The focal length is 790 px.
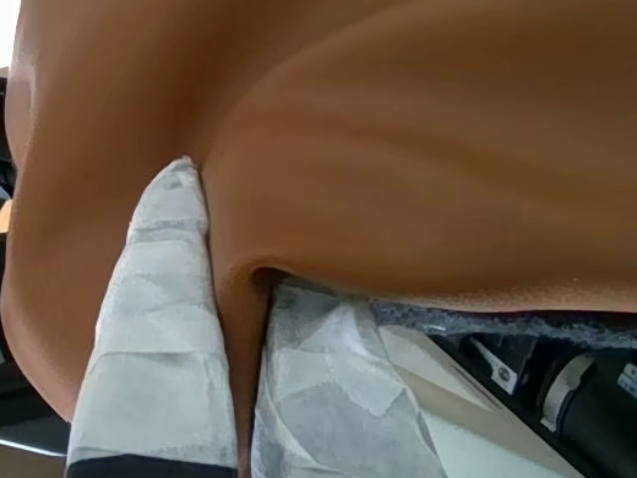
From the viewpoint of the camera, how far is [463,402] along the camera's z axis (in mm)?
586

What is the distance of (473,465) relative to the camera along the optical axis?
576 millimetres

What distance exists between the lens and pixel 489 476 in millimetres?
569

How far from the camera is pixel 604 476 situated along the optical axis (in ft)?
2.01
